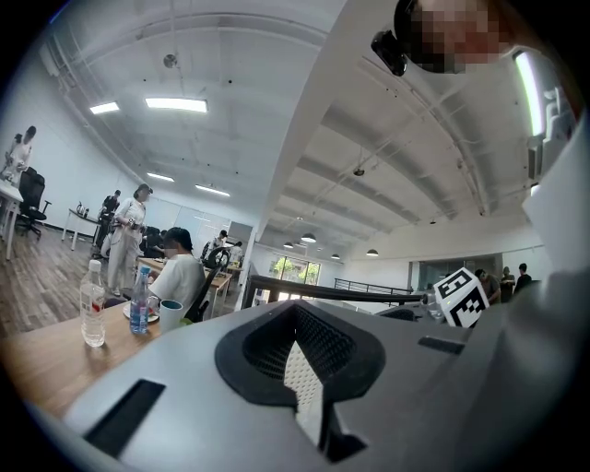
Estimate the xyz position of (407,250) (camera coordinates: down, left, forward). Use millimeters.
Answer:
(695, -4560, 4608)

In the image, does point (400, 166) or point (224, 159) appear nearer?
point (400, 166)

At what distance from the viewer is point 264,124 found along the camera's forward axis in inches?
94.45

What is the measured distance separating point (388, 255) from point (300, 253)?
3898 mm

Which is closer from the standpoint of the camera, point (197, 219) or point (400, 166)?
point (400, 166)

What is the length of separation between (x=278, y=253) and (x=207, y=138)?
4.86m

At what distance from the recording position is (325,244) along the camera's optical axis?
263.91 inches

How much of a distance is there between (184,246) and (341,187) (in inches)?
161.21

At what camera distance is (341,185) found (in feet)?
12.09

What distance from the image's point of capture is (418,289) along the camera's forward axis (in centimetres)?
392.4

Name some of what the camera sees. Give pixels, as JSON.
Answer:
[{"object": "mesh wall", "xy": [303, 399]}]

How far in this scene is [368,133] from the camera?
6.734 feet

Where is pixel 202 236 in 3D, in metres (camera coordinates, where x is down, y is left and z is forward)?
(0.126, 3.174, 4.368)

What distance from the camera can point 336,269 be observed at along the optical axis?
6439 millimetres

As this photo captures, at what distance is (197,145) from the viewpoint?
305.6 centimetres

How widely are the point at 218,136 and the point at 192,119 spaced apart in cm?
77.9

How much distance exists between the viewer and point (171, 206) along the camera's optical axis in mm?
4082
